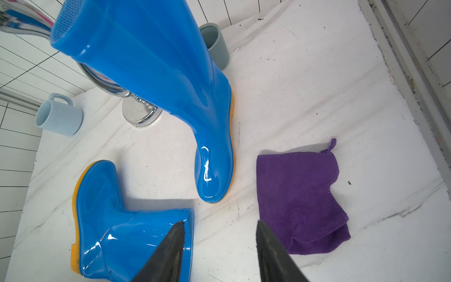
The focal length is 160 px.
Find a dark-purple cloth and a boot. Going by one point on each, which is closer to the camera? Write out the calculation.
Dark-purple cloth: at (306, 217), depth ≈ 24.2 cm
Boot: at (119, 236), depth ≈ 34.2 cm
Depths: 24.2 < 34.2
Answer: dark-purple cloth
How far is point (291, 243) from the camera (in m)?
0.24
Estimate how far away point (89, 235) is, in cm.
33.9
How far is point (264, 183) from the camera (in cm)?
28.5
